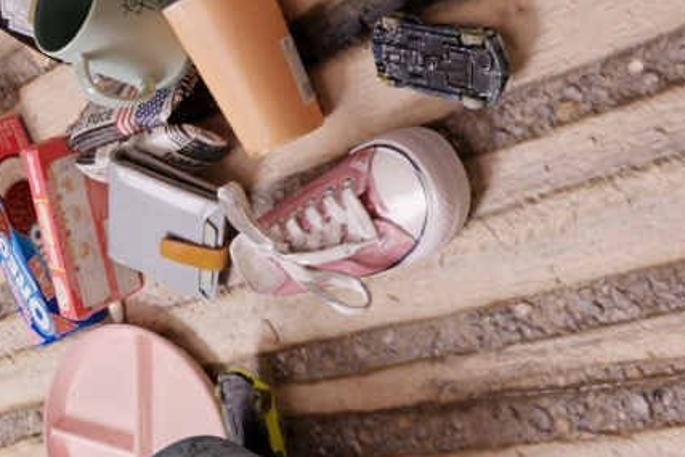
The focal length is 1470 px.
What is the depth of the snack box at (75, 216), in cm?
125.1
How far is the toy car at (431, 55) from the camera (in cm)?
91.7
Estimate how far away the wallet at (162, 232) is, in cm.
115.3
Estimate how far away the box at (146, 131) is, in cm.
117.1
